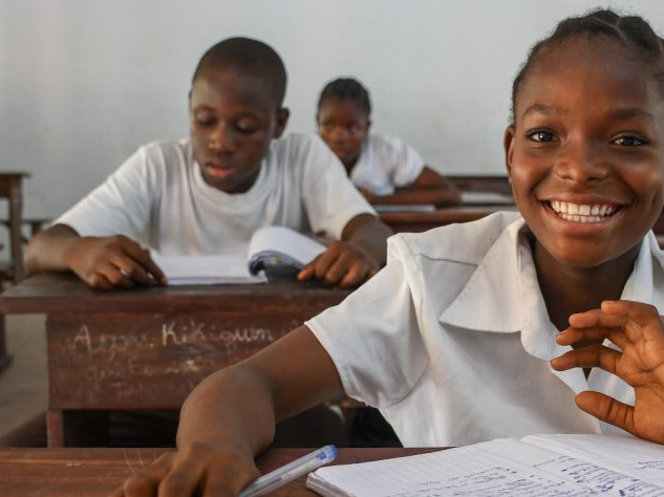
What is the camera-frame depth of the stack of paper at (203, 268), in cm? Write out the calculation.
Edge pixels: (165, 275), (263, 275)
Actual span across the line of sight ≈ 16.5 cm
Apparent span = 263 - 165 = 98 px
Focal length ≈ 1070 px
Depth = focal length * actual span / apparent span = 1070 * 16.5 / 98 = 180.2 cm
